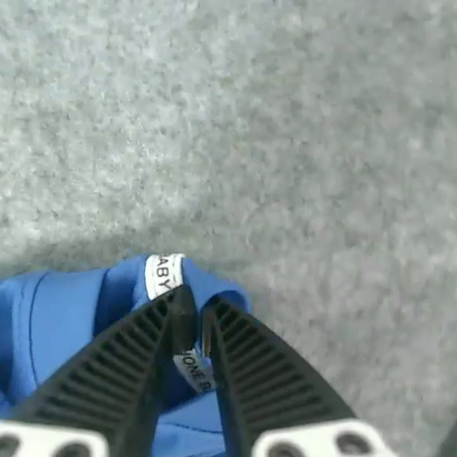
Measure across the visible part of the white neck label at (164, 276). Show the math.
True size ≈ 1.2 cm
Opposite edges: (145, 276), (182, 276)
Size in pixels = 182 - 145 = 37 px
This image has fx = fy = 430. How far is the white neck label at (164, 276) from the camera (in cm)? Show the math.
Depth = focal length × true size / size in pixels = 430 × 1.2 / 37 = 13.9 cm
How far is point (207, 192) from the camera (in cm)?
14.1
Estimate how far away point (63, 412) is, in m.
0.08
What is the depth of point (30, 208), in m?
0.14
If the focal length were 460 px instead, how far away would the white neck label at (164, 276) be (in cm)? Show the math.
Depth = focal length × true size / size in pixels = 460 × 1.2 / 37 = 14.9 cm
